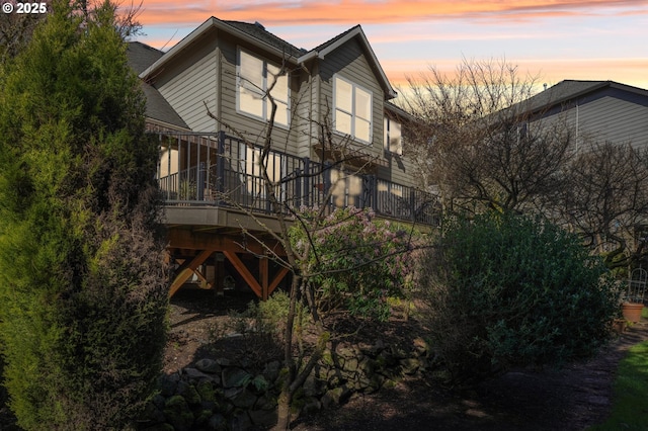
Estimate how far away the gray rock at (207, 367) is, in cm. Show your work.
Opposite edges: (194, 364), (220, 367)
Actual span ≈ 36.0 cm
Span in pixels = sqrt((220 - 194)^2 + (367 - 364)^2) = 26 px
Focal length ≈ 510 px
Depth = focal length * actual span / span in pixels = 510 * 36.0 / 26 = 706.2 cm
